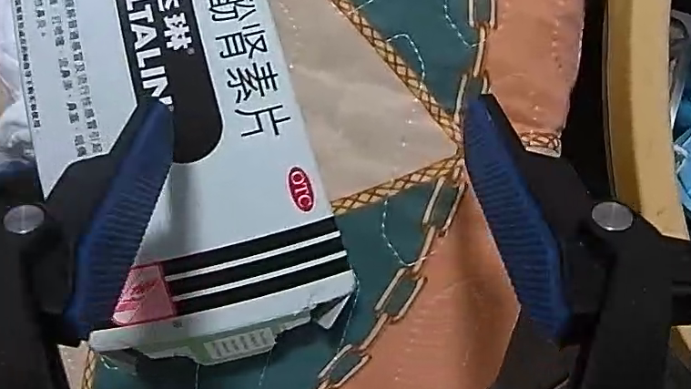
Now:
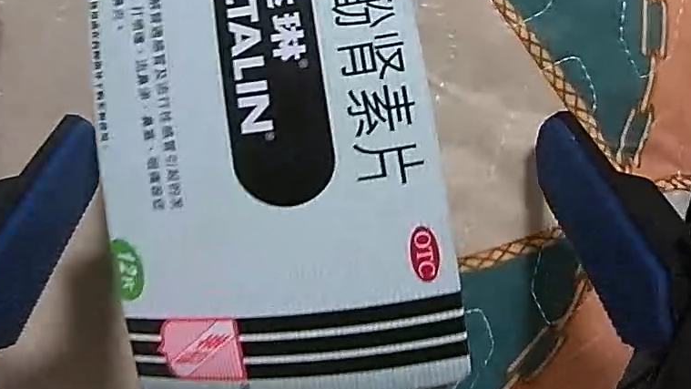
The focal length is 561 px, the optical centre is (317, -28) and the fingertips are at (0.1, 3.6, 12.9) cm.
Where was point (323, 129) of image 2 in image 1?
[210, 100]
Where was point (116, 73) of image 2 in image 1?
[43, 70]
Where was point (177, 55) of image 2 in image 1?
[92, 52]
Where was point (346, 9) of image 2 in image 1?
[219, 9]
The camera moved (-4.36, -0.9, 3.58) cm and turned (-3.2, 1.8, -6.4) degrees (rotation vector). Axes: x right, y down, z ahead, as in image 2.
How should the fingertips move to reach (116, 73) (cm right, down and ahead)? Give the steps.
In image 1: (43, 70)
Lens distortion: too large to triangulate
Depth ≈ 10.9 cm
Right of the camera ≈ -4.1 cm
Down from the camera ≈ 2.1 cm
From the fingertips = (right, down, depth) - fingertips = (-4.1, 2.1, 10.9) - (0.1, 3.6, 12.9) = (-4.2, -1.5, -2.0) cm
Would the fingertips close on that exact spot? no
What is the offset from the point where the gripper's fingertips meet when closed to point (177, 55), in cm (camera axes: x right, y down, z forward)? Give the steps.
In image 1: (92, 52)
Lens distortion: too large to triangulate
Depth ≈ 10.9 cm
Right of the camera = (x - centre x) * depth / focal length = (177 - 317) * 10.9 / 561 = -2.7 cm
Down from the camera = (y - centre y) * depth / focal length = (55 - (-28)) * 10.9 / 561 = 1.6 cm
From the fingertips = (right, down, depth) - fingertips = (-2.7, 1.6, 10.9) - (0.1, 3.6, 12.9) = (-2.8, -2.0, -2.0) cm
Would the fingertips close on that exact spot? no
